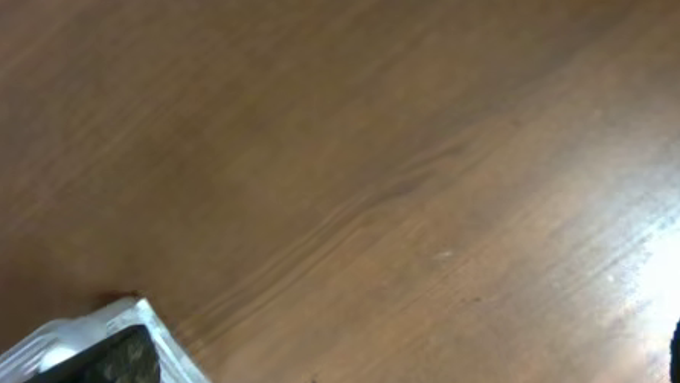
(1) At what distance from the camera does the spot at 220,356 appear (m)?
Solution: Approx. 0.427 m
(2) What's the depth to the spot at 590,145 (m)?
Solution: Approx. 0.378 m
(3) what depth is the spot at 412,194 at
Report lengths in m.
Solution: Approx. 0.396 m
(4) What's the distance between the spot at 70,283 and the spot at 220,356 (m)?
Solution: Approx. 0.135 m
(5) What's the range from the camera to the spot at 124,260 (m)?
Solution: Approx. 0.425 m
